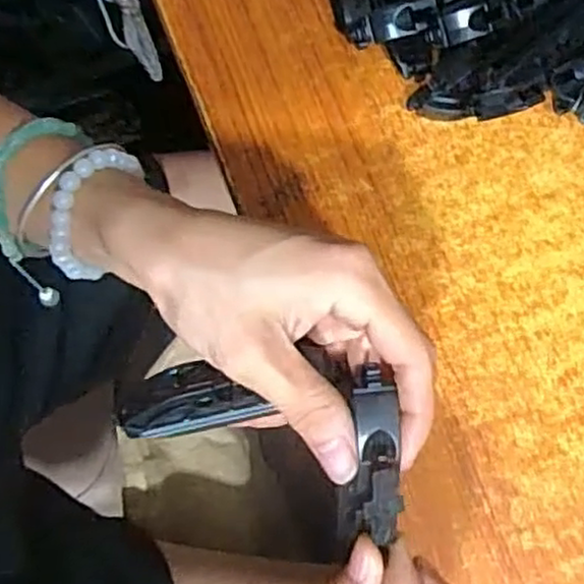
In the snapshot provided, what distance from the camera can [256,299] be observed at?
0.798ft

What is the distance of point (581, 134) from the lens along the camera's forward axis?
377mm

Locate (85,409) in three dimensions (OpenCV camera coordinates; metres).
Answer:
(-0.242, 0.137, 0.901)

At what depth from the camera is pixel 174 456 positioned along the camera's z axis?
61.3 cm

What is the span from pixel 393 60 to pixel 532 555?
25.6cm

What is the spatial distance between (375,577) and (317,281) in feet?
0.33

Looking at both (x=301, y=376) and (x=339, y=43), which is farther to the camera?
(x=339, y=43)

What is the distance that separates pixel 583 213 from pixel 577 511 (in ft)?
0.48

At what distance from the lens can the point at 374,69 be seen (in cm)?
38.6

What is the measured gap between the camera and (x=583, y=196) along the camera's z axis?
1.209ft

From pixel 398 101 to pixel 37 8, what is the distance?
1.726 feet

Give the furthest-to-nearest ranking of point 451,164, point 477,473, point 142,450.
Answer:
point 142,450 → point 451,164 → point 477,473

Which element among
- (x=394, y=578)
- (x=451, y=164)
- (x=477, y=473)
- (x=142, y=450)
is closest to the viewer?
(x=394, y=578)

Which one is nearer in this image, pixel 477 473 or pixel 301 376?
pixel 301 376

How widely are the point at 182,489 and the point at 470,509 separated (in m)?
0.33

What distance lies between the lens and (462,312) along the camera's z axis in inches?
13.95

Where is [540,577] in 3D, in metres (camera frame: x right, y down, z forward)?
(0.111, 0.126, 0.326)

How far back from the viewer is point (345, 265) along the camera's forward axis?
0.792ft

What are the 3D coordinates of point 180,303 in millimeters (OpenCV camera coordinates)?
(-37, 3, 249)

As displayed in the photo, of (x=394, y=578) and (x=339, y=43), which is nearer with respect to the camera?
(x=394, y=578)

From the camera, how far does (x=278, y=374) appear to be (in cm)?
24.3

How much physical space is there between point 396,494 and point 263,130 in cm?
20.9

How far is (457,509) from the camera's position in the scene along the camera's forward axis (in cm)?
33.3
